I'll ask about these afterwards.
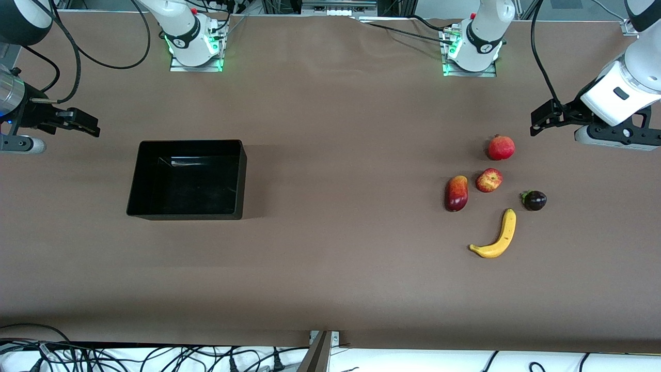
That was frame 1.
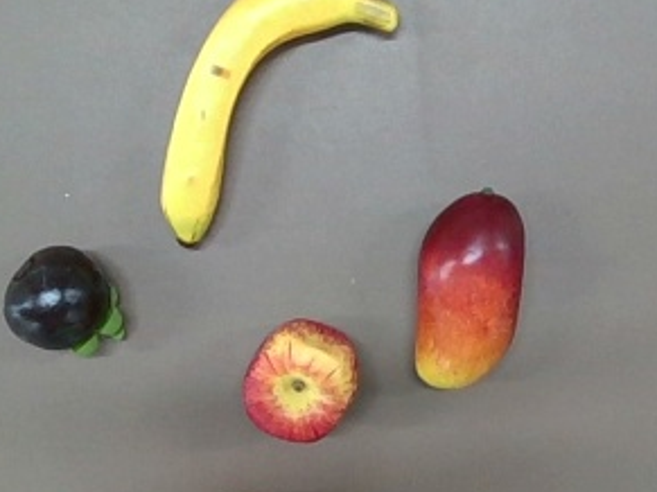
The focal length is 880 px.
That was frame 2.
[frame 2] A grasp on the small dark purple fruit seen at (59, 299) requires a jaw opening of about 5.8 cm.
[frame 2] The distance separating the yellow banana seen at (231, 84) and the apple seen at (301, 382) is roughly 17.9 cm.
